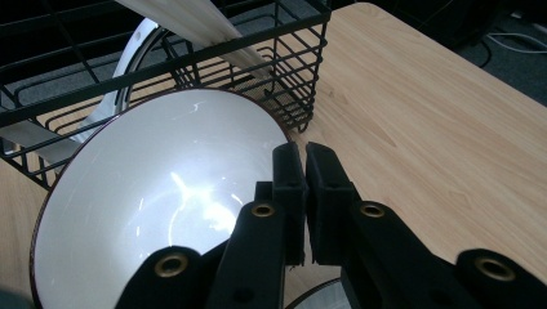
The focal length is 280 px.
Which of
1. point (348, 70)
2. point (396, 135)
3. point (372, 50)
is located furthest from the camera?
point (372, 50)

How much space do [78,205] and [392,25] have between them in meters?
0.453

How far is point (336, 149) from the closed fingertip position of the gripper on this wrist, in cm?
17.5

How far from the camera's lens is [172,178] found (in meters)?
0.169

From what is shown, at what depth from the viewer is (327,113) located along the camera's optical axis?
0.306m

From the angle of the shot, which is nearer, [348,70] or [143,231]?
[143,231]

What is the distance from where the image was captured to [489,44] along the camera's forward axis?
58.32 inches

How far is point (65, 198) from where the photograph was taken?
113 millimetres

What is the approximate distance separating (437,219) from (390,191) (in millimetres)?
44

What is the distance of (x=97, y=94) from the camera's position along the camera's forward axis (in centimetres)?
13.6

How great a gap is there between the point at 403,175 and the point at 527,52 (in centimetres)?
174.9

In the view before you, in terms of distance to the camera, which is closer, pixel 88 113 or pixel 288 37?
pixel 88 113

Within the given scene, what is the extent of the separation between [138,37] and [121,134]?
84 mm

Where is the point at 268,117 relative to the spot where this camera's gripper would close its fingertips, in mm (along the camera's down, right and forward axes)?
(-25, -11, 32)

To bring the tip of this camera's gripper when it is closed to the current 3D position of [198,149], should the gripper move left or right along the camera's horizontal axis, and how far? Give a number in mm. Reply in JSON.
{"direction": "left", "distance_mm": 54}

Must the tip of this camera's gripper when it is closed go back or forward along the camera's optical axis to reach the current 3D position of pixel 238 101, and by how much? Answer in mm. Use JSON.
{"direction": "forward", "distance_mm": 37}

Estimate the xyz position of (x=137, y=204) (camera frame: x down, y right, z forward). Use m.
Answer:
(0.029, -0.077, 0.160)

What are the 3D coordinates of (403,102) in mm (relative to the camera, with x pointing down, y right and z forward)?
(-60, 150, 323)

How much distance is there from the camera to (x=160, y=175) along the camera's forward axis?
16.6cm

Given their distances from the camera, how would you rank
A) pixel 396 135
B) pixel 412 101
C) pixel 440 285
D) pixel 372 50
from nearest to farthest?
pixel 440 285 → pixel 396 135 → pixel 412 101 → pixel 372 50

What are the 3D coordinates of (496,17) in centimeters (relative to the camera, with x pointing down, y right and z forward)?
(-62.2, 101.2, 126.4)

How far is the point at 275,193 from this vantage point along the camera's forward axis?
0.076 m

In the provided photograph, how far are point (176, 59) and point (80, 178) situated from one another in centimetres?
7.3

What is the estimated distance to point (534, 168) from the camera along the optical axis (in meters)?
0.275

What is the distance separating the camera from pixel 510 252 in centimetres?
22.5

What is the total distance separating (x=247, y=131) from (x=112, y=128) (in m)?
0.067

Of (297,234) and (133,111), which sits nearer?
(297,234)
